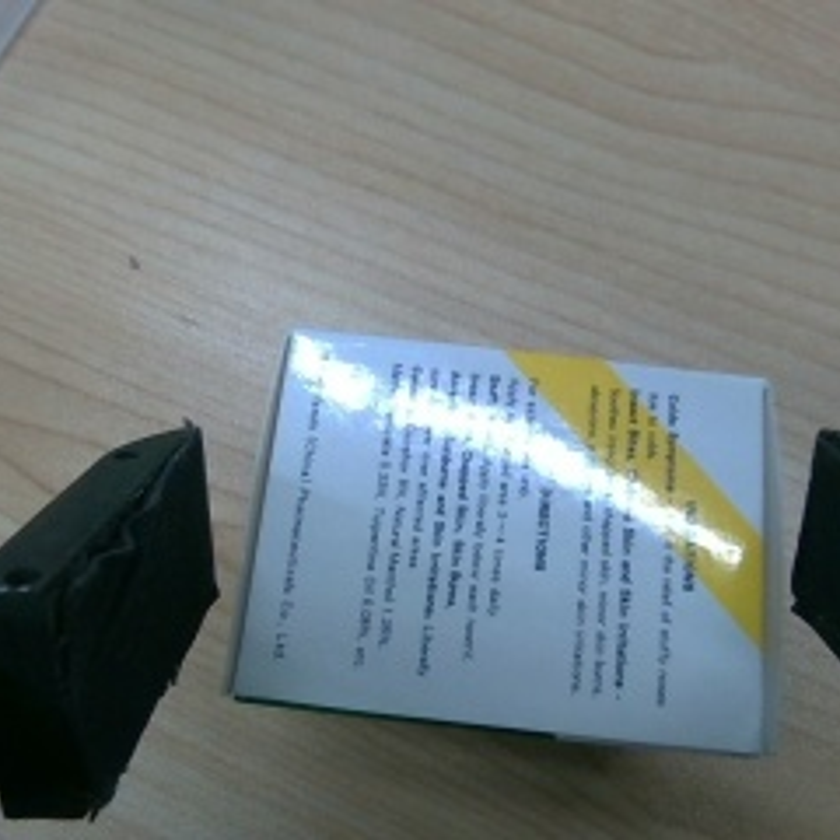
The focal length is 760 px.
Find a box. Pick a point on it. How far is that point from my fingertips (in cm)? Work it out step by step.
Where the fingertips would meet: pixel (496, 463), depth ≈ 11.2 cm
Box: pixel (512, 554), depth ≈ 8.9 cm
Forward = object depth - fingertip depth = 8.9 - 11.2 = -2.3 cm
Right of the fingertips ≈ 0.0 cm
Down from the fingertips ≈ 0.9 cm
Distance = √(forward² + right² + down²) = √((-2.3)² + 0.0² + 0.9²) = 2.5 cm
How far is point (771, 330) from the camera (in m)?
0.145
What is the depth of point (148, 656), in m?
0.077
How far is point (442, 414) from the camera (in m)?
0.094
